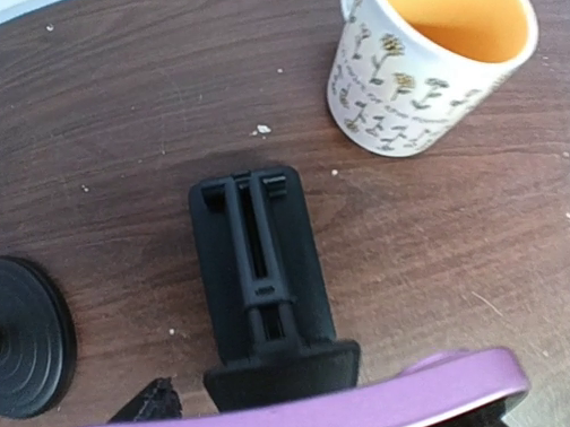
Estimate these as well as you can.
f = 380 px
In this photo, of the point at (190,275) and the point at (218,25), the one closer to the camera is the point at (190,275).
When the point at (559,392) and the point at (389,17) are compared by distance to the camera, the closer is the point at (389,17).
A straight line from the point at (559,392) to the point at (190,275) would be 289 mm long.
